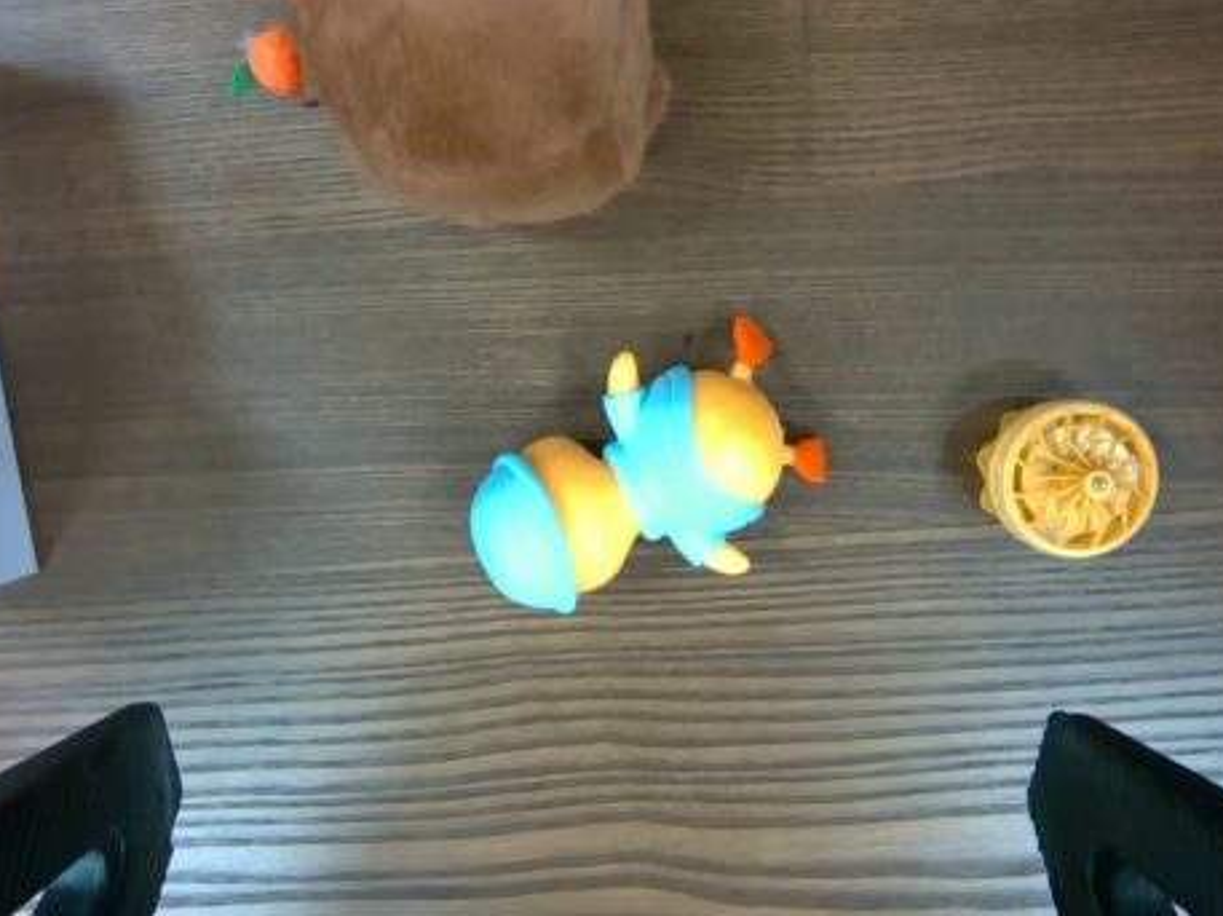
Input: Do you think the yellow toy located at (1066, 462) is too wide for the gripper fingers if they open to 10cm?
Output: No
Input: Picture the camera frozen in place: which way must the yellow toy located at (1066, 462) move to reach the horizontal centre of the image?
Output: Left
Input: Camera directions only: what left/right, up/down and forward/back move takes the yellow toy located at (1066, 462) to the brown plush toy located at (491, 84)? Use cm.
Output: Left: 17.5cm, up: 9.6cm, back: 6.2cm
